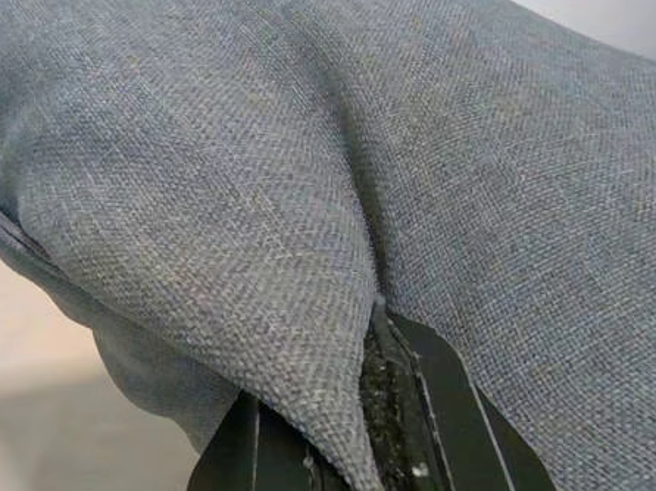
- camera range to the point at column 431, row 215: 11 cm
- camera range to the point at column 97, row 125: 10 cm
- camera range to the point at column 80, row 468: 40 cm
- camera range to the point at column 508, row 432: 7 cm
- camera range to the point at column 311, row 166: 10 cm
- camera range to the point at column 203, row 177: 9 cm
